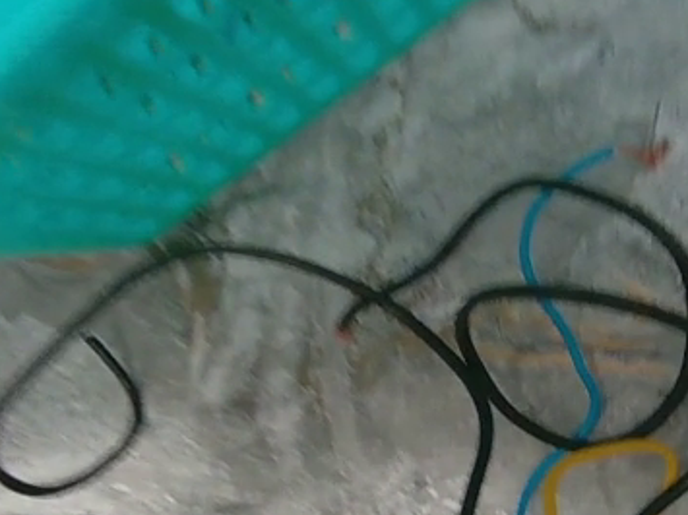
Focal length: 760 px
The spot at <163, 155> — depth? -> About 14.9 cm.
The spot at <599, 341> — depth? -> About 14.7 cm.
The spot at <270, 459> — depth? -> About 17.2 cm.
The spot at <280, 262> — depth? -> About 18.2 cm.
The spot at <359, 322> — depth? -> About 17.0 cm.
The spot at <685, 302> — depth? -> About 14.2 cm.
